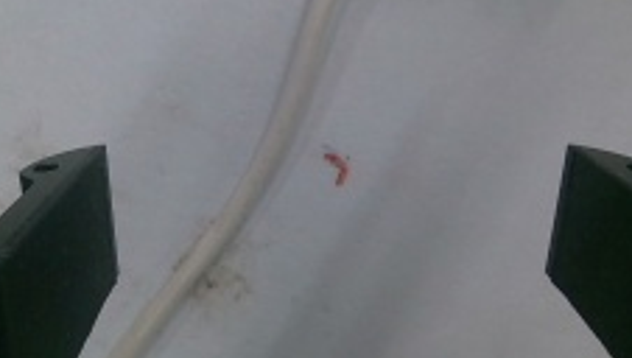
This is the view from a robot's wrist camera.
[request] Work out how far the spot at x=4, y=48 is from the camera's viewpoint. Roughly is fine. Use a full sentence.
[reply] The camera is separated from the spot at x=4, y=48 by 0.21 metres.
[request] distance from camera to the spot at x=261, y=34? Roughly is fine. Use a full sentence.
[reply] The distance between the lens and the spot at x=261, y=34 is 0.20 metres.
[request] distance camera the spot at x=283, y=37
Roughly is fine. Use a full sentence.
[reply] From the viewpoint of this photo, the spot at x=283, y=37 is 0.20 metres away.
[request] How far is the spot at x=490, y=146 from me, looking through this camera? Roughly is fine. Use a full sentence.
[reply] The camera is separated from the spot at x=490, y=146 by 0.19 metres.
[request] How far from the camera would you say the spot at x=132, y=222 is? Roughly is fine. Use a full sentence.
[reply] From the viewpoint of this photo, the spot at x=132, y=222 is 0.20 metres away.
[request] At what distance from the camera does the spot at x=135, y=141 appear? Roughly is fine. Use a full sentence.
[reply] The spot at x=135, y=141 sits 0.20 metres from the camera.
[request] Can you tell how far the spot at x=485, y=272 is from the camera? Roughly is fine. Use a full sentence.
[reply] The distance between the lens and the spot at x=485, y=272 is 0.19 metres.
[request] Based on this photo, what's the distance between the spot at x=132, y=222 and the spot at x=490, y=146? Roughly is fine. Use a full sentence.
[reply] distance from the spot at x=132, y=222 to the spot at x=490, y=146 is roughly 0.12 metres
